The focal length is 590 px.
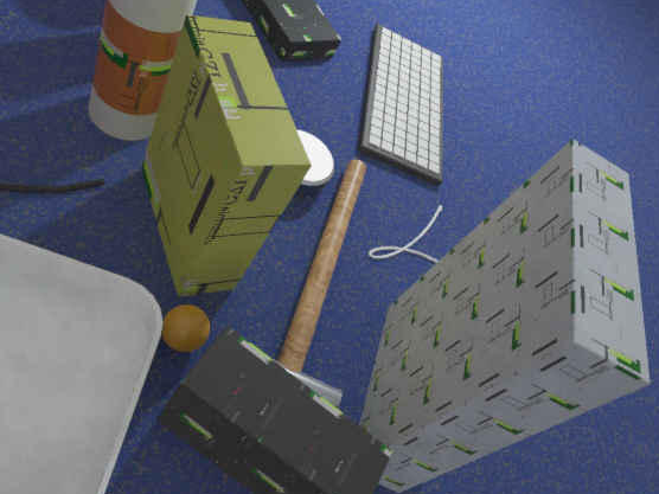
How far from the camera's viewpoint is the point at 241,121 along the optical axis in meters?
0.453

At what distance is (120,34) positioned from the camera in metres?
0.553

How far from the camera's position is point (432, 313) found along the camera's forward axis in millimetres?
556

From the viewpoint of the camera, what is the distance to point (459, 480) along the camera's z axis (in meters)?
0.604

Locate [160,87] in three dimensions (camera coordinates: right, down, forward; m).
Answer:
(-0.172, -0.163, 0.611)

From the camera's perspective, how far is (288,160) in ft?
1.485

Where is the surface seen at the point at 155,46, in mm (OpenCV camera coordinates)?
(-162, -187, 561)

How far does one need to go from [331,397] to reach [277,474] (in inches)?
4.46

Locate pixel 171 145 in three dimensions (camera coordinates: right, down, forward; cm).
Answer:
(-14.6, -9.4, 55.5)

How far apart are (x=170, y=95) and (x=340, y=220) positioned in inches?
9.52

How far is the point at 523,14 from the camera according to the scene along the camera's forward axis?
4.243ft

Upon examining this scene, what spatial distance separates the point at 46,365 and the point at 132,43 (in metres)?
0.297

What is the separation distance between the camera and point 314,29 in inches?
33.78

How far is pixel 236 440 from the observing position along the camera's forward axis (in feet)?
1.508

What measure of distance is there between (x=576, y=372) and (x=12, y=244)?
1.453 ft

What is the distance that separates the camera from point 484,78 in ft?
3.508
